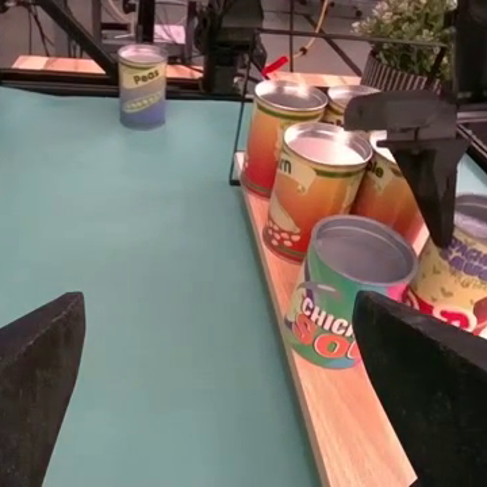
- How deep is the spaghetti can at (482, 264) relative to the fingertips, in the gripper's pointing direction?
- 0.141 meters.
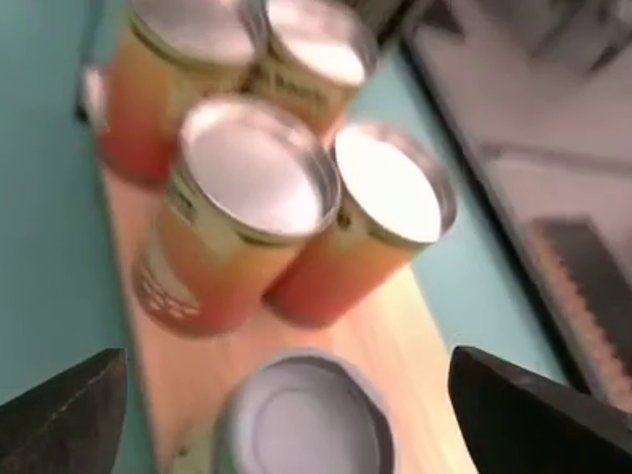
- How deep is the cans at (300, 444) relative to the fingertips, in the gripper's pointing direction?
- 0.053 meters.
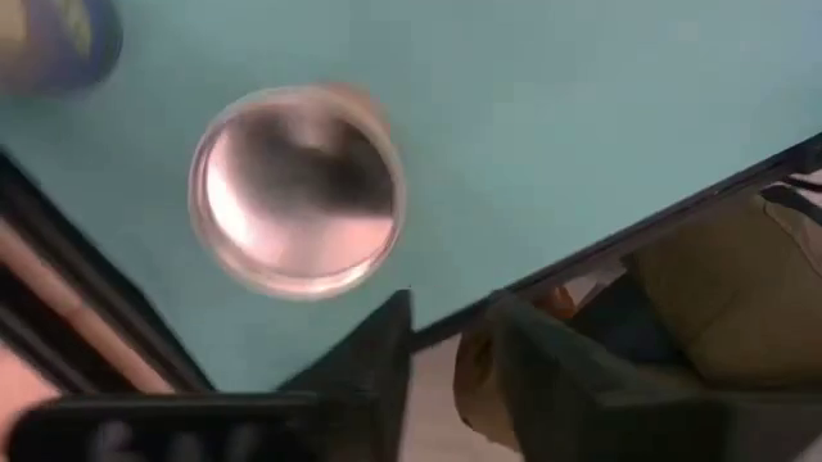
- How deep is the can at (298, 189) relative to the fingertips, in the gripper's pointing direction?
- 0.032 meters.
